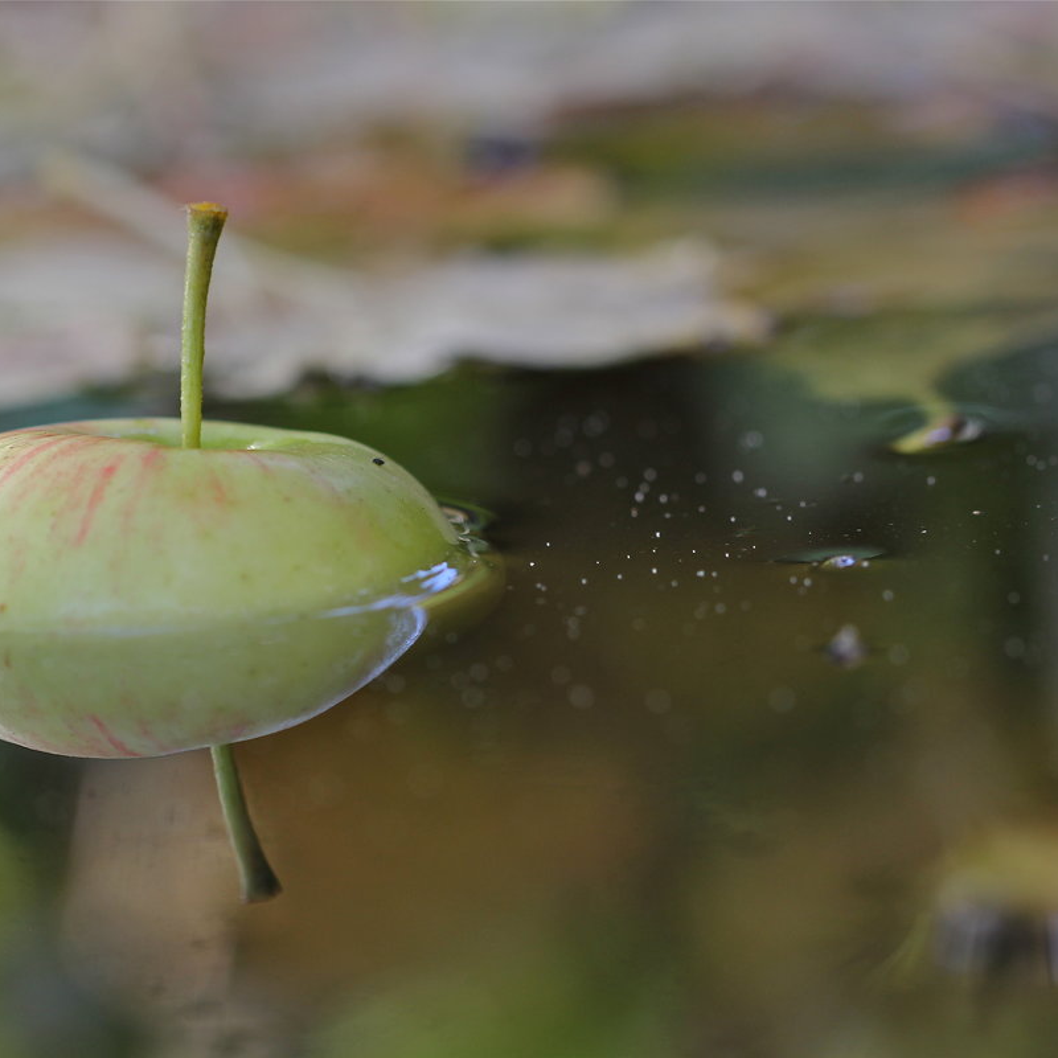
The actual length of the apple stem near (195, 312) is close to 2 centimetres.
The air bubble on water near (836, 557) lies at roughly 16 centimetres from the camera.
